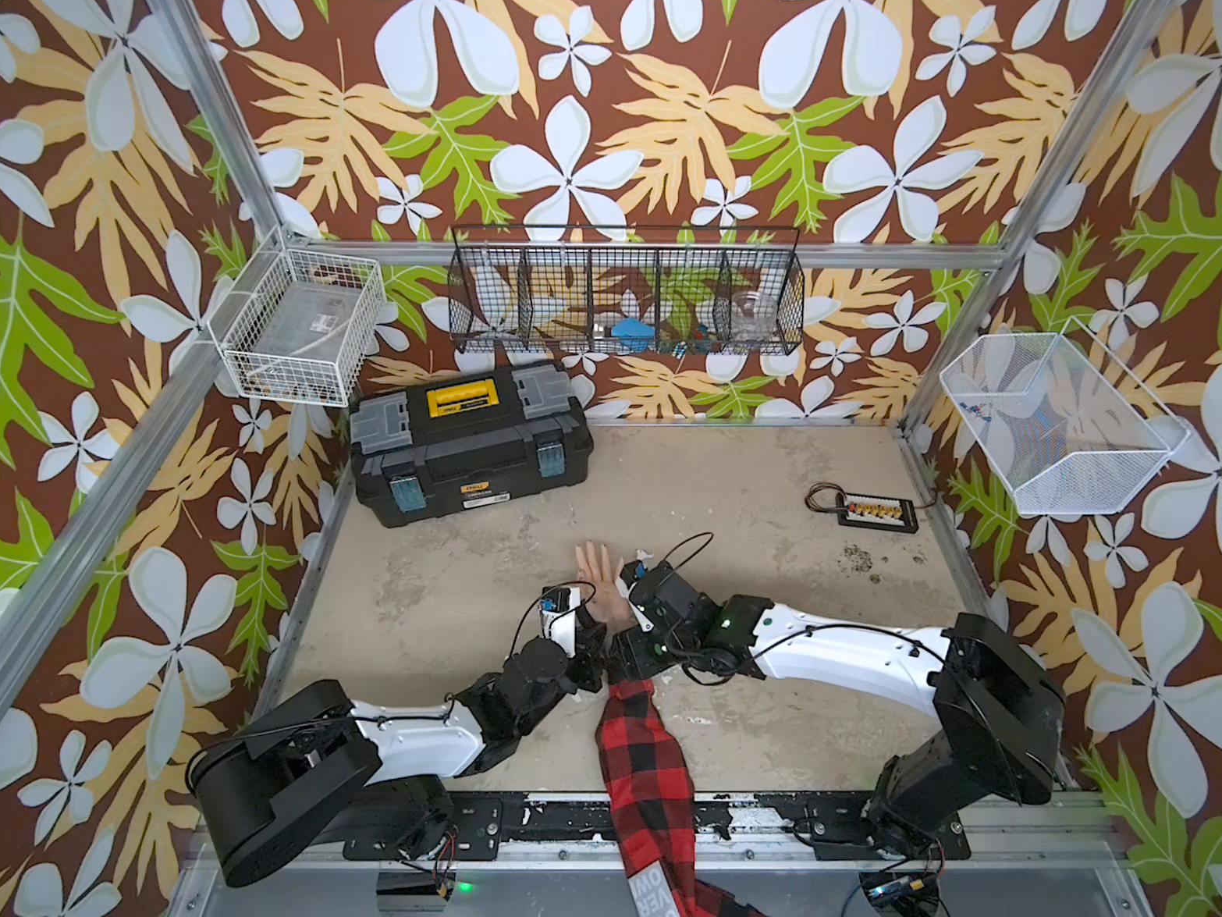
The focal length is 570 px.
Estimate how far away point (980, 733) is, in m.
0.430
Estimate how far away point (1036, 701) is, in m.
0.468
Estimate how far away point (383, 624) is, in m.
0.942
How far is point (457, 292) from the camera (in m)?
0.997
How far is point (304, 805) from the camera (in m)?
0.427
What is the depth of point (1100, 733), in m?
0.782
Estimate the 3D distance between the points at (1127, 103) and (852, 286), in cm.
39.4
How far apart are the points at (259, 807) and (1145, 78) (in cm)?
125.1
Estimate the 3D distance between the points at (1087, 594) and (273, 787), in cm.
99.5
